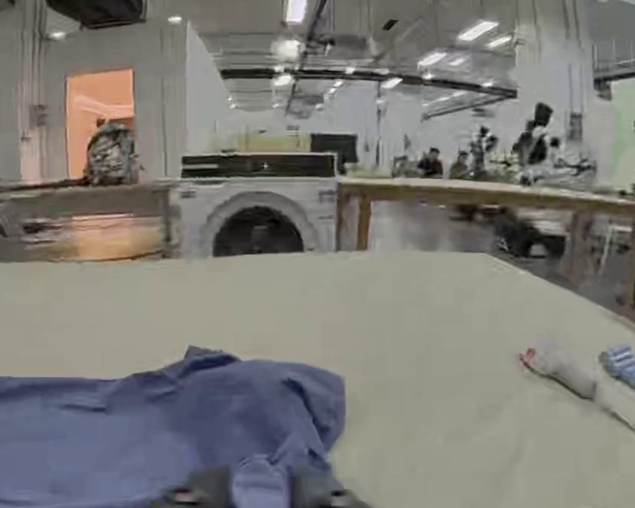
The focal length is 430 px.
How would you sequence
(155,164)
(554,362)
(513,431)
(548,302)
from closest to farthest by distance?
1. (513,431)
2. (554,362)
3. (548,302)
4. (155,164)

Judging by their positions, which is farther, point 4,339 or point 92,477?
point 4,339

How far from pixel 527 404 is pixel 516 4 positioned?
7.508 metres

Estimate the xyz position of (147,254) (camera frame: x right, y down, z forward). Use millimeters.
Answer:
(-744, -4, 1791)

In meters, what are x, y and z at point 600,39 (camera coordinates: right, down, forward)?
(4.685, -3.484, 5.571)

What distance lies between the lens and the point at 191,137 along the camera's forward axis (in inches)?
252.90

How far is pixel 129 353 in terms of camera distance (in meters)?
0.520

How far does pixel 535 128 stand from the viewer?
4005 millimetres

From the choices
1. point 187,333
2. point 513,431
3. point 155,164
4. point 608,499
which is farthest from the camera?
point 155,164

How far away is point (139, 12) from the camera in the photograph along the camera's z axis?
5527 mm

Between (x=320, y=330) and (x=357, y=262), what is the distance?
459 mm

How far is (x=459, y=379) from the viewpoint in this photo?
1.578ft

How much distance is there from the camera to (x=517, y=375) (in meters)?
0.488

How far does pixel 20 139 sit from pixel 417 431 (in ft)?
21.697

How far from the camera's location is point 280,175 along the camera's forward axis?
1.571m

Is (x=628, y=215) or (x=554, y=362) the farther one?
(x=628, y=215)

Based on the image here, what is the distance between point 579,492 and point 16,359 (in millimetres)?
650

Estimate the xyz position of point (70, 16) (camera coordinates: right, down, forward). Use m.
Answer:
(-3.404, -3.516, 4.907)

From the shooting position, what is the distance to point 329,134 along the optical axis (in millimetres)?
8035

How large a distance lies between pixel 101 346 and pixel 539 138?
4378mm

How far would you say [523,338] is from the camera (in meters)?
0.601

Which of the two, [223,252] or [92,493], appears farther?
[223,252]

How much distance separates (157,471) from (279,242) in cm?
137.7
